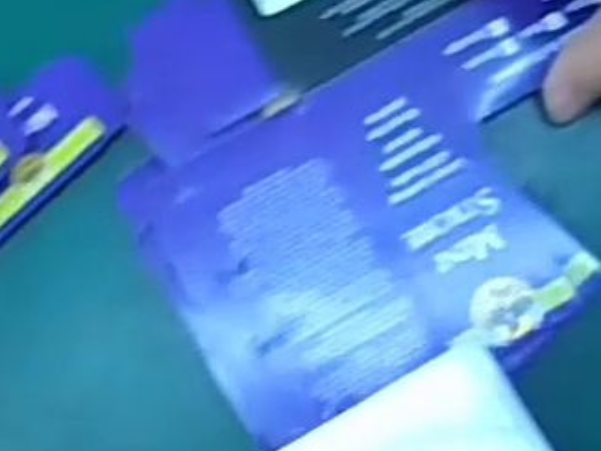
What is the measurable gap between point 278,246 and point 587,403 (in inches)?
3.94

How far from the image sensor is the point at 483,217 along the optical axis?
0.382 meters

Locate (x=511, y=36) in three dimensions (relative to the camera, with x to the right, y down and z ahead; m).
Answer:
(0.062, -0.056, 0.390)

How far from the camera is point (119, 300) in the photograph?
0.389m

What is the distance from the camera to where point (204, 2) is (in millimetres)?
388

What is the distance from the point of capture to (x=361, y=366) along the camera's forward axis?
14.59 inches

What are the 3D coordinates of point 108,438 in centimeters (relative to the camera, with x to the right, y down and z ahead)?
(-5.7, 6.4, 38.8)

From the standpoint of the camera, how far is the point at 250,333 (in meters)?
0.375

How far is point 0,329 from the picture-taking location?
0.393 m

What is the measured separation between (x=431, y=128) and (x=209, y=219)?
0.070 metres

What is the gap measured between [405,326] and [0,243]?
12.4 cm

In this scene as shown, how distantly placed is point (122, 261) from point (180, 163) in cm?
3.4

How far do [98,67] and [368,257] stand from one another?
0.103 m

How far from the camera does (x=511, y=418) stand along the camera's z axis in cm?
37.0

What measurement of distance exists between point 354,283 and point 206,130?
0.063 meters

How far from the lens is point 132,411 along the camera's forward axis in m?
0.387

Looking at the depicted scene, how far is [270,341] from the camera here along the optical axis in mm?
374

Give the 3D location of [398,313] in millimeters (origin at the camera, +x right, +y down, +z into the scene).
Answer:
(28, 25, 374)
